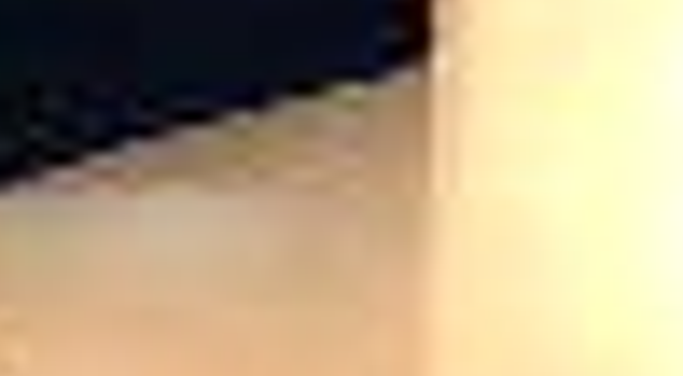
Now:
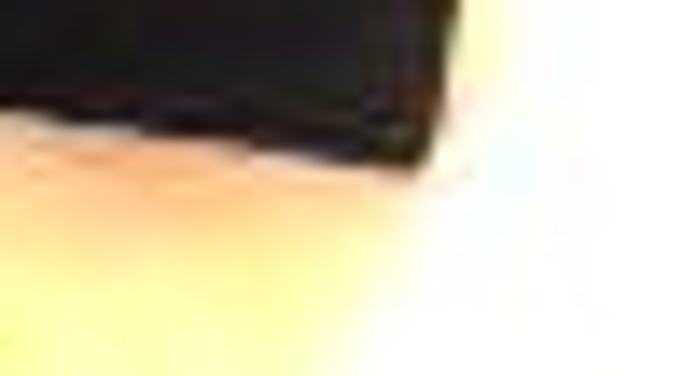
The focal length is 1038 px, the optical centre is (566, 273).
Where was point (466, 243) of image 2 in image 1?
[514, 124]
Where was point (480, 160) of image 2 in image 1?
[500, 17]
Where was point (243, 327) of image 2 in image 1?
[311, 319]
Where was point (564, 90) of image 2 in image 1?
out of view
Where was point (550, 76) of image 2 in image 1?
out of view
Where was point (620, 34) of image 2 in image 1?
out of view
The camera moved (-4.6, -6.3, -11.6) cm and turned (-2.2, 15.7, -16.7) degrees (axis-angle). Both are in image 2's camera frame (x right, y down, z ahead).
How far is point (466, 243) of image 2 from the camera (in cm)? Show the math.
In image 1: (514, 124)
Lens distortion: small
With the camera's turn undone = (514, 124) rotated by (2.2, -15.7, 16.7) degrees = (275, 23)
Disparity in y = 23 - 243 = -220 px
Pixels from centre = 23 - 273 = -250 px
Depth = (focal length · move down - pixels from centre · move ahead) / disparity = (1038 · (-6.3) - (-250) · (-11.6)) / (-220) = (-6539.4 - 2900) / (-220) = -9439.4 / (-220) = 42.9 cm
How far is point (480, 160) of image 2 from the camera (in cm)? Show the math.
In image 1: (500, 17)
Lens distortion: small
With the camera's turn undone = (500, 17) rotated by (2.2, -15.7, 16.7) degrees = (293, -90)
Disparity in y = -90 - 160 = -250 px
Pixels from centre = -90 - 273 = -363 px
Depth = (focal length · move down - pixels from centre · move ahead) / disparity = (1038 · (-6.3) - (-363) · (-11.6)) / (-250) = (-6539.4 - 4210.8) / (-250) = -10750.2 / (-250) = 43.0 cm
